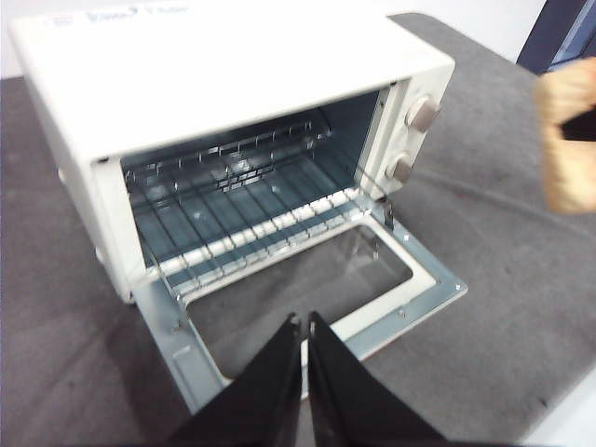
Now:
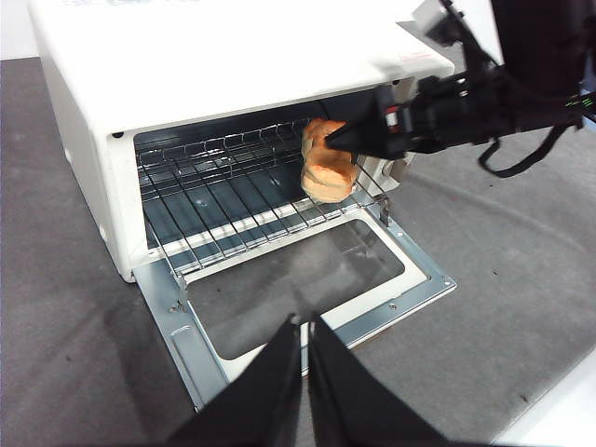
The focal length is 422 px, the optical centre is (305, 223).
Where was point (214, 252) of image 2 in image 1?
[214, 267]
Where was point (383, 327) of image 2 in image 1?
[393, 336]
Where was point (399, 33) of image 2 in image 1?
[394, 30]
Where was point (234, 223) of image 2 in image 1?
[232, 236]
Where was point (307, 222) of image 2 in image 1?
[309, 230]
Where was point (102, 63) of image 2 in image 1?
[85, 83]
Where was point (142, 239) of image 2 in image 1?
[138, 259]
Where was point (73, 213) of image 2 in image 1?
[71, 234]
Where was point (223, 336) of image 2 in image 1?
[227, 352]
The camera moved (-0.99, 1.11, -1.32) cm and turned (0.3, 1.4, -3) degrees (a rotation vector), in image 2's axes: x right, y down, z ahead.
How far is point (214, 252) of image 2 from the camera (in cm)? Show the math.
In image 1: (214, 267)
Lens distortion: small
Without the rotation = (214, 267) rotated by (-0.3, -1.4, 3) degrees = (201, 264)
Parallax in x = 201 − 214 = -13 px
Pixels from centre = 201 − 305 = -104 px
Depth = (focal length × move right − pixels from centre × move ahead) / parallax = (422 × (-0.99) − (-104) × (-1.32)) / (-13) = (-417.78 − 137.28) / (-13) = -555.06 / (-13) = 42.7 cm
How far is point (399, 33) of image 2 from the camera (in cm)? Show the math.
In image 1: (394, 30)
Lens distortion: small
Without the rotation = (394, 30) rotated by (-0.3, -1.4, 3) degrees = (393, 38)
Parallax in x = 393 − 399 = -6 px, too small to triangulate
Depth by eye ≈ 46.4 cm
